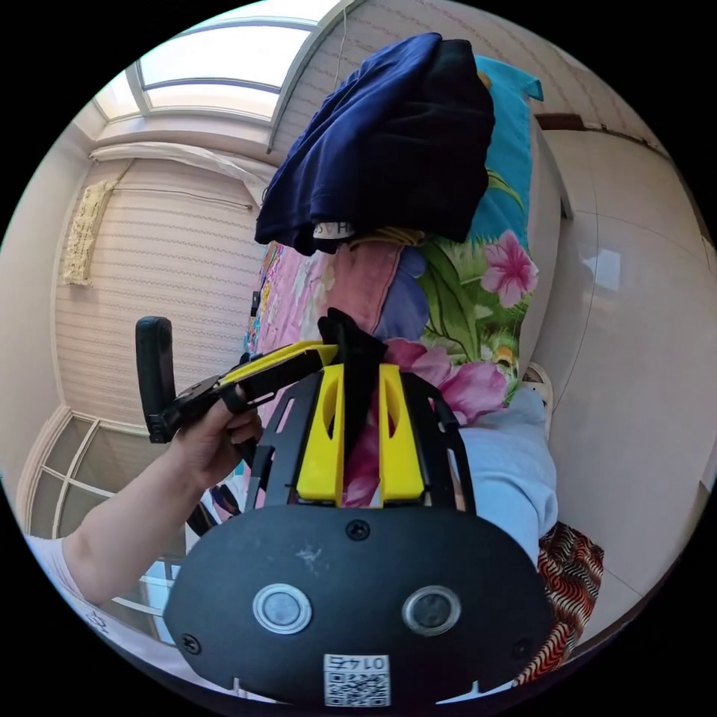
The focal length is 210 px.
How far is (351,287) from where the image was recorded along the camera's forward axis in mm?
190

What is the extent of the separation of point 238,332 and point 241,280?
44.4 cm

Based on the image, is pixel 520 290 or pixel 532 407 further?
pixel 532 407

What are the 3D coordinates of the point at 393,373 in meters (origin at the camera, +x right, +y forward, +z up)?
(0.018, 0.109, -0.006)

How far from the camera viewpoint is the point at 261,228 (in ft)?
0.587

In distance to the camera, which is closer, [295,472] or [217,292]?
[295,472]

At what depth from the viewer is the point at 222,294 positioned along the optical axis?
138.0cm

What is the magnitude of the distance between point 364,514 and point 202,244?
5.875 feet

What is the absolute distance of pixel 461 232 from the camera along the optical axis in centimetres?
11.3

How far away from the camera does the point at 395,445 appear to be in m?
0.072

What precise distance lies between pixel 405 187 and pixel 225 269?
171.4 centimetres

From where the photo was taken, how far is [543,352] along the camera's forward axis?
0.400m

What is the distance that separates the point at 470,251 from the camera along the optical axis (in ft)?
0.434

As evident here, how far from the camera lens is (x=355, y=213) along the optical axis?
0.100 meters

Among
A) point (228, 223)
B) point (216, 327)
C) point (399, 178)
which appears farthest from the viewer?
point (216, 327)

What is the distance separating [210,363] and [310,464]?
197.2cm

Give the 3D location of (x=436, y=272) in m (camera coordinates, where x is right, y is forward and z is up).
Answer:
(0.058, 0.142, 0.067)

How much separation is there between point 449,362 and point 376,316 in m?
0.067

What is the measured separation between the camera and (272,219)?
170 millimetres

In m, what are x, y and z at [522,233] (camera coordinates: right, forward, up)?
(0.138, 0.124, 0.109)

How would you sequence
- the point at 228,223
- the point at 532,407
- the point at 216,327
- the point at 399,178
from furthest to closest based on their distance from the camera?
the point at 216,327 > the point at 228,223 > the point at 532,407 > the point at 399,178

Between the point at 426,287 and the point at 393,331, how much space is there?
4.2 cm

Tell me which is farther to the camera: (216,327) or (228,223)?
(216,327)
